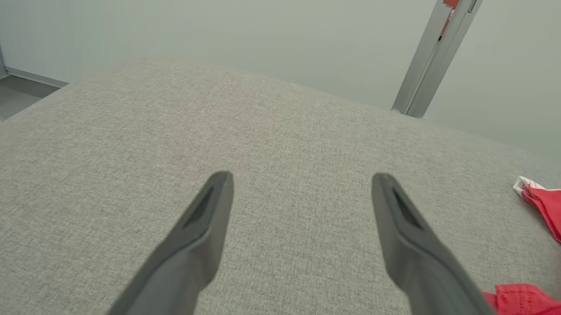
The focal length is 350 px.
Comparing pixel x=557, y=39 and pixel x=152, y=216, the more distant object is pixel x=557, y=39.
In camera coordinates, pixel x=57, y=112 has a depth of 0.325 meters.
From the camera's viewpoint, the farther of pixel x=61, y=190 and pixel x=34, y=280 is pixel x=61, y=190.
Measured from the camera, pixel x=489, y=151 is 0.403 meters away.
